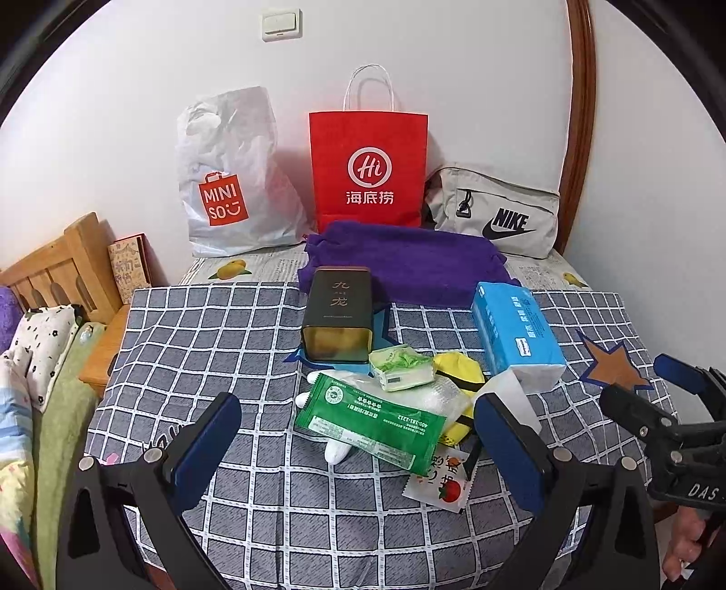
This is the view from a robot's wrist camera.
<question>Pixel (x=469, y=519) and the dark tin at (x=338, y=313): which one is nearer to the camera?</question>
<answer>Pixel (x=469, y=519)</answer>
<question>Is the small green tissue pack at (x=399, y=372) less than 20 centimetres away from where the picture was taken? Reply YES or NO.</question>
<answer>NO</answer>
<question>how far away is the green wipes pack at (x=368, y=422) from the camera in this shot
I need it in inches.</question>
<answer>9 inches</answer>
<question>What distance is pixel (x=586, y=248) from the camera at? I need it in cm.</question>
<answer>60 centimetres</answer>
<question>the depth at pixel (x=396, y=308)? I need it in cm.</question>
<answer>40 centimetres</answer>
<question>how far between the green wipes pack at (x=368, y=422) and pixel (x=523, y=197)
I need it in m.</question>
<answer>0.59 metres</answer>
